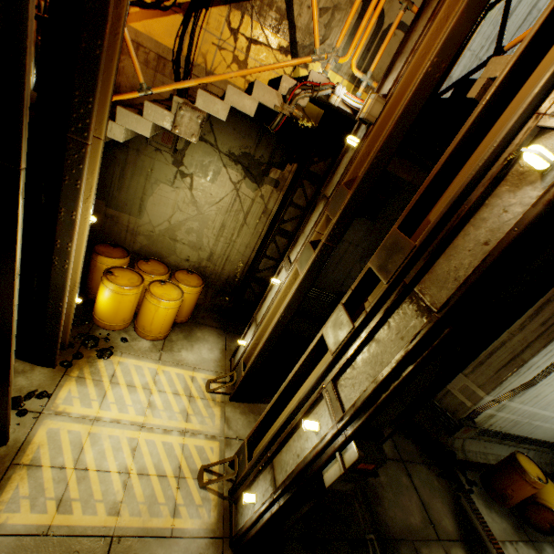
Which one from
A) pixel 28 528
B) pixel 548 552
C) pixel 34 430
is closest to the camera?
pixel 28 528

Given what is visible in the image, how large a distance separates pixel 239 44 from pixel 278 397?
21.3ft

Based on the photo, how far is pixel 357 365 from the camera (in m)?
3.03

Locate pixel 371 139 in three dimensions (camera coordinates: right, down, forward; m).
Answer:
(1.35, -1.97, 4.22)

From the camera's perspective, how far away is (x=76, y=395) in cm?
493

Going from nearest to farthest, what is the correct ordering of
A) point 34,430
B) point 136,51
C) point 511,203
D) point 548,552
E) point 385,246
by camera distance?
point 511,203
point 385,246
point 34,430
point 136,51
point 548,552

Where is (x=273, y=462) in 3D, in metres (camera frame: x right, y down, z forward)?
(-0.05, 2.51, 3.92)

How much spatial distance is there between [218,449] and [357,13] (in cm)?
865

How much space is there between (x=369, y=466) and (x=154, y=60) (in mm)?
7428

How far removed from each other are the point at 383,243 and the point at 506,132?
1295 mm

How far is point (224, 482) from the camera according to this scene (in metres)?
4.85

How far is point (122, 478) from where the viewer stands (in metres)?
4.27

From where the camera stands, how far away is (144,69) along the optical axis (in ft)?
18.8

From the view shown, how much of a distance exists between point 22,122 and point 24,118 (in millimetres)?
36

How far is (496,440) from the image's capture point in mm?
8516

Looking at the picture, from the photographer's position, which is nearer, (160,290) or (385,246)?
(385,246)

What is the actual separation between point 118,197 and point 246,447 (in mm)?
6088

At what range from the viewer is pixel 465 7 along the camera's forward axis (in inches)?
127

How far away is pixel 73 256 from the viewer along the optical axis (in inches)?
163

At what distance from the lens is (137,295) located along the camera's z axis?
6153 mm

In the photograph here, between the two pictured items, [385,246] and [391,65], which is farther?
[391,65]

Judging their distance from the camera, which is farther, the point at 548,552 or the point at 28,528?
the point at 548,552

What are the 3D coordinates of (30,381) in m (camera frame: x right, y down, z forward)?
(-4.08, 1.74, 4.79)
